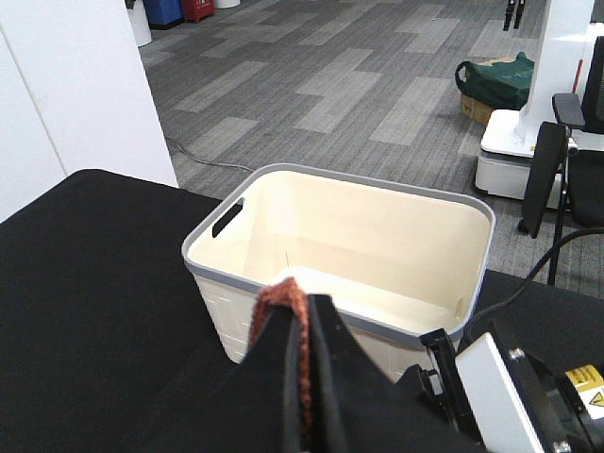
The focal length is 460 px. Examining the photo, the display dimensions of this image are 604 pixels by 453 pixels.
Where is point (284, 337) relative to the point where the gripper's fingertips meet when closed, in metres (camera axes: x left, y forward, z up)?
(0.003, -0.028, 0.006)

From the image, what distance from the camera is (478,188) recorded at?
6.799 feet

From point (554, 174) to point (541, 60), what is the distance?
691mm

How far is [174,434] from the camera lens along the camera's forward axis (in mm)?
63

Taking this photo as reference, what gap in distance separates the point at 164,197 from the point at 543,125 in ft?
3.493

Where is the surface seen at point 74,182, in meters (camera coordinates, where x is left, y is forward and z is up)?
(0.556, 1.155, 0.057)

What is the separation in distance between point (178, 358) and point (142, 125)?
36.54 inches

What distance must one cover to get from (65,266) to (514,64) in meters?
2.356

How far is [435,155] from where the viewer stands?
2.379 m

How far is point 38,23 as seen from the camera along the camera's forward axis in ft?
3.491

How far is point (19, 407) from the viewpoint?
66.2cm

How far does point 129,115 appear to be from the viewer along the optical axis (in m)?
1.382

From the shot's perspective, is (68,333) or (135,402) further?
(68,333)

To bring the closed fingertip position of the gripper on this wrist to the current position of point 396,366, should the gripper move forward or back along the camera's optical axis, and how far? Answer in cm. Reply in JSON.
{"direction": "forward", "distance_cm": 42.4}

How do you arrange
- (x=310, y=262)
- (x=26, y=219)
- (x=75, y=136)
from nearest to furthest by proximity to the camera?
(x=310, y=262) → (x=26, y=219) → (x=75, y=136)

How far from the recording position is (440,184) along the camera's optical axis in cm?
217.7

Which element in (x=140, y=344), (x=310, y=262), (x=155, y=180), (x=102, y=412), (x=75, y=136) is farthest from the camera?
(x=155, y=180)

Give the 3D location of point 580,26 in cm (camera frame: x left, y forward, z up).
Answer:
(-96.6, 161.7, 61.6)

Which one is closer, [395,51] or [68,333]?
[68,333]

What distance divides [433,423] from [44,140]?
1262 millimetres

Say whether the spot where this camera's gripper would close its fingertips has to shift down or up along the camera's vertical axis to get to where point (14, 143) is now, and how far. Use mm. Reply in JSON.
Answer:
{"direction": "up", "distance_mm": 172}

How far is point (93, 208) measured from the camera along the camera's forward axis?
3.455 ft

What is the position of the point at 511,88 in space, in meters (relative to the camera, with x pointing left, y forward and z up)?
(-1.014, 2.260, 0.565)

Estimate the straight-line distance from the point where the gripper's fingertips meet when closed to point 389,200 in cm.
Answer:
57.8

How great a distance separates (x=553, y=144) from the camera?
1271 millimetres

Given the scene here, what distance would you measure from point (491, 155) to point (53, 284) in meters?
1.714
